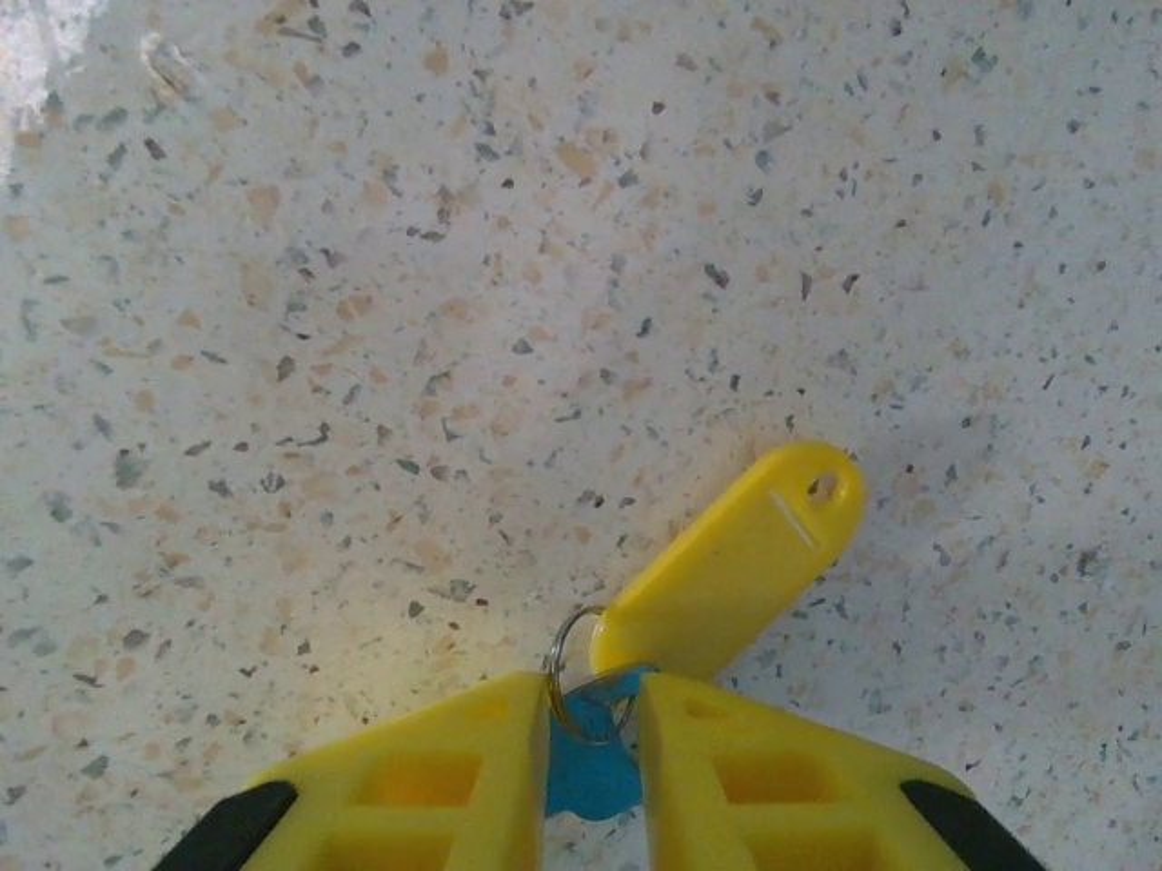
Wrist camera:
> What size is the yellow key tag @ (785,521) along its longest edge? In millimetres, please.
43 mm
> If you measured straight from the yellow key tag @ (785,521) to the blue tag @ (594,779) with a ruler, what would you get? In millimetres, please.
46 mm
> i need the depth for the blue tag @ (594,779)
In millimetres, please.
100 mm
